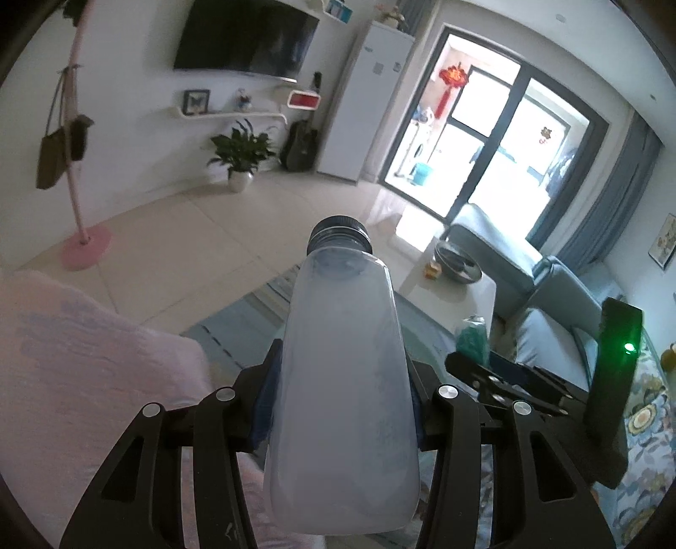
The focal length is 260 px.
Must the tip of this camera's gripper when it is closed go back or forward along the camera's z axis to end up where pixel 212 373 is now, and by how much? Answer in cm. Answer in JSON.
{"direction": "forward", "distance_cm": 33.5}

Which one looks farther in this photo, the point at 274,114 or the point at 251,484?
the point at 274,114

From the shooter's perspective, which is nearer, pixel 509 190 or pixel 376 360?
pixel 376 360

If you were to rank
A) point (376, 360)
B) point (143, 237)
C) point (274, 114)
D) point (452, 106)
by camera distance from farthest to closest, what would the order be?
point (452, 106)
point (274, 114)
point (143, 237)
point (376, 360)

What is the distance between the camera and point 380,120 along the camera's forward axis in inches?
83.47

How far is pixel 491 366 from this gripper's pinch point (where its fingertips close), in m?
0.15

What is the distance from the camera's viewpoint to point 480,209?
2.03 meters

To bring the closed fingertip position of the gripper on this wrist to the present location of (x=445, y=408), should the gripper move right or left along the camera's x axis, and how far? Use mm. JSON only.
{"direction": "right", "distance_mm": 35}

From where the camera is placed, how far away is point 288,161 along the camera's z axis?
2.17 meters

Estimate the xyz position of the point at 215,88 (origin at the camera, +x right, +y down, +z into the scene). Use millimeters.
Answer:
(-798, -1252, 1208)

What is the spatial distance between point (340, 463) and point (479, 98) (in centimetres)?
429.4

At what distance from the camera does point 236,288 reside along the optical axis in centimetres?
114.4

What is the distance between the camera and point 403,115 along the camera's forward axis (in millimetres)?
2292

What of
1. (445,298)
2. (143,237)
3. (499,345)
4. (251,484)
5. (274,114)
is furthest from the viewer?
(274,114)

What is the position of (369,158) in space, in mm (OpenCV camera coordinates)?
(339, -1324, 2597)

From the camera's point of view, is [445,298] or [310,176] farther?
[310,176]

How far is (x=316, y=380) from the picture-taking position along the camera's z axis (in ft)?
0.27

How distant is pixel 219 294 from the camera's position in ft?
3.56

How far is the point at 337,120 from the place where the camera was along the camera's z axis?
2.07 metres

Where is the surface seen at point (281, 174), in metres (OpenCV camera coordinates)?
(-0.515, -0.960, 2.198)

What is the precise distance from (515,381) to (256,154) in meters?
1.86

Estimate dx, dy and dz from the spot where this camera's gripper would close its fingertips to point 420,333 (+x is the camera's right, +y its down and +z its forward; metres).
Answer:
(0.251, 0.129, 0.618)

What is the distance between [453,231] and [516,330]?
763 millimetres

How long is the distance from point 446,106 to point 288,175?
2.81 meters

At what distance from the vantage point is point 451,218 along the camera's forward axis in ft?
8.54

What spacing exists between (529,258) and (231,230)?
215.5 centimetres

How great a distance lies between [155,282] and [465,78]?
14.485 feet
